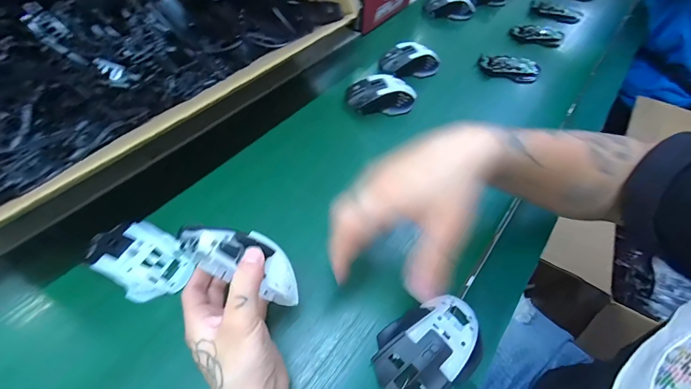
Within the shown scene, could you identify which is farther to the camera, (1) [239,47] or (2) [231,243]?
(1) [239,47]

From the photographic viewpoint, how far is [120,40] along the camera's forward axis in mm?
369

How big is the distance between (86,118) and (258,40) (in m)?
0.237

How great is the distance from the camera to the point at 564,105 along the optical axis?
82.1 centimetres

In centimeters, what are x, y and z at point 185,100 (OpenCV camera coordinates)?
(-19.2, -11.3, 38.5)

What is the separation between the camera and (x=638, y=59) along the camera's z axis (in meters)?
0.779

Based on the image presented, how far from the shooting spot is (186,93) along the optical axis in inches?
15.13

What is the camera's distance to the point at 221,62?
414mm

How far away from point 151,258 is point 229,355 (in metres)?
0.160

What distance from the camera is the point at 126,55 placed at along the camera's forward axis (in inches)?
14.10

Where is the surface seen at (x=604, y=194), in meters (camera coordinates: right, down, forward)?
(0.242, 0.000, 0.298)

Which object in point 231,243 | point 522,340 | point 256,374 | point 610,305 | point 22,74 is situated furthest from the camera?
point 610,305

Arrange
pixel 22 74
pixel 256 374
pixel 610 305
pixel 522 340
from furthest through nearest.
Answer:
pixel 610 305 > pixel 522 340 > pixel 22 74 > pixel 256 374

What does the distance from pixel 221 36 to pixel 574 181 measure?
0.461 metres

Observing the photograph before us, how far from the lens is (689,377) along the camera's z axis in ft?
0.644

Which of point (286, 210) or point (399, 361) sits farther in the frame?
point (286, 210)

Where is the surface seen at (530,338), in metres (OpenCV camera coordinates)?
(0.251, 0.195, 0.433)

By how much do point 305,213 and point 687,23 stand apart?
2.915 feet

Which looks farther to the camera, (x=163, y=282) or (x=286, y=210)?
(x=286, y=210)

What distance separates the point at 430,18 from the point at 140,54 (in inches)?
23.05

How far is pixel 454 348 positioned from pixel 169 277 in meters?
0.285

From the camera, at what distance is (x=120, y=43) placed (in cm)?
36.8

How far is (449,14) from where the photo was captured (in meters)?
0.700
